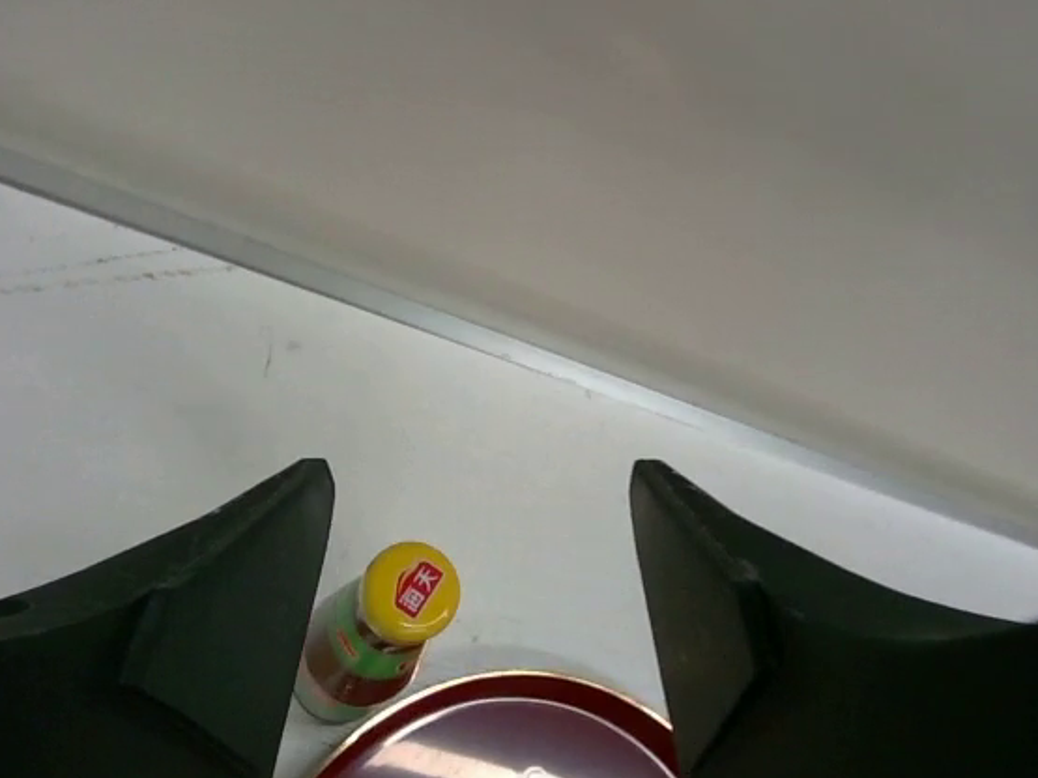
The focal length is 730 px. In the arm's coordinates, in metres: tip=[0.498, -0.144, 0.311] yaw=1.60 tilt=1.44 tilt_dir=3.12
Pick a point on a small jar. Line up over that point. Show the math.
Small jar: at (373, 627)
Spot straight below the gripper: (365, 616)
Gap right in the picture: about 0.004 m
Gap up in the picture: about -0.003 m
Picture right, in the arm's axes = (cos(yaw), sin(yaw)) = (cos(1.60), sin(1.60)) = (-0.029, 1.000)
Picture up, in the arm's axes = (-sin(yaw), cos(yaw)) = (-1.000, -0.029)
Move = gap right * picture right + gap up * picture up = 0.004 * (-0.029, 1.000) + (-0.003) * (-1.000, -0.029) = (0.003, 0.004) m
Goal = tip + move = (0.498, -0.144) + (0.003, 0.004) = (0.501, -0.140) m
Length of the move = sqrt(0.003^2 + 0.004^2) = 0.005 m
Lined up to begin with (within 0.02 m)? 0.005 < 0.02, so yes
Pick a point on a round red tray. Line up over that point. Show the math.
Round red tray: at (502, 750)
Spot straight below the gripper: (365, 616)
Gap right in the picture: about 0.114 m
Gap up in the picture: about -0.020 m
Picture right, in the arm's axes = (cos(yaw), sin(yaw)) = (cos(1.60), sin(1.60)) = (-0.029, 1.000)
Picture up, in the arm's axes = (-sin(yaw), cos(yaw)) = (-1.000, -0.029)
Move = gap right * picture right + gap up * picture up = 0.114 * (-0.029, 1.000) + (-0.020) * (-1.000, -0.029) = (0.017, 0.115) m
Goal = tip + move = (0.498, -0.144) + (0.017, 0.115) = (0.515, -0.029) m
Length of the move = sqrt(0.017^2 + 0.115^2) = 0.116 m
Lined up to begin with (within 0.02 m)? 0.116 >= 0.02, so no
